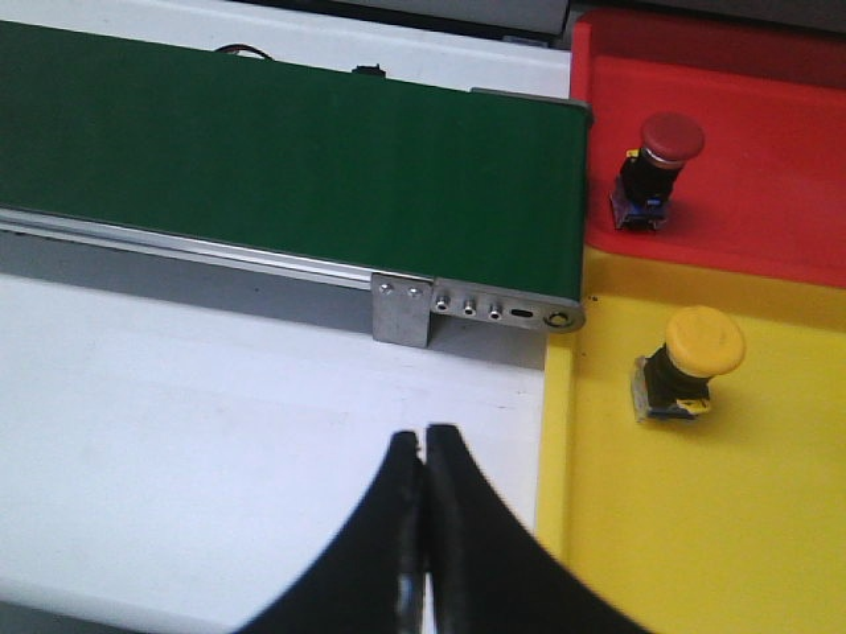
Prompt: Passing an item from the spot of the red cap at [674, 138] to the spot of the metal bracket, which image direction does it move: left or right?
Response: left

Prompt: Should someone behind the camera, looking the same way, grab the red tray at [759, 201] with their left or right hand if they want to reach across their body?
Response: left

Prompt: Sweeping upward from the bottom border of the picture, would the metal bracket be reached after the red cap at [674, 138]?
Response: no

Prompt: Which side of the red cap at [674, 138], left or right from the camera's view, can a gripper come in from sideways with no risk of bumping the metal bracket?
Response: right

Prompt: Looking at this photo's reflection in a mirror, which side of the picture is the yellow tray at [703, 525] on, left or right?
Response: left

